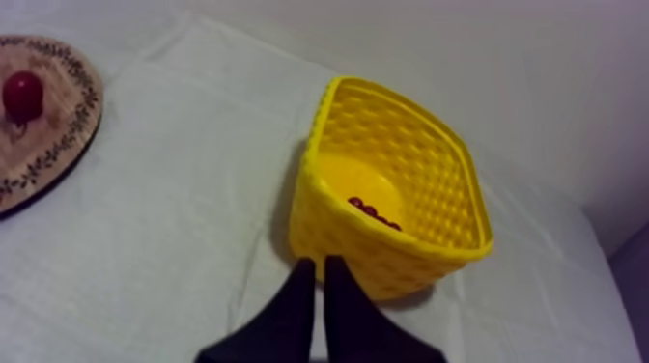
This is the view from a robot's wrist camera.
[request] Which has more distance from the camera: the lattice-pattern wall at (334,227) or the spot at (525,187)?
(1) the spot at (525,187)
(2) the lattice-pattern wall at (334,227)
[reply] 1
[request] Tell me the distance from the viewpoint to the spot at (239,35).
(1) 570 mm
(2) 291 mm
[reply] 1
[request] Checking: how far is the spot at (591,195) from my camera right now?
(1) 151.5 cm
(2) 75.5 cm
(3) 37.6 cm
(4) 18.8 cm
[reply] 2
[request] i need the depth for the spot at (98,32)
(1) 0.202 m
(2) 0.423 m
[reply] 2
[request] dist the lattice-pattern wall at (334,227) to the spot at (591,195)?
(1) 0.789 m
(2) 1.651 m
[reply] 1
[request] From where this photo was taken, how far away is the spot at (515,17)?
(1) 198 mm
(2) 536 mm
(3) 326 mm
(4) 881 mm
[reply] 2
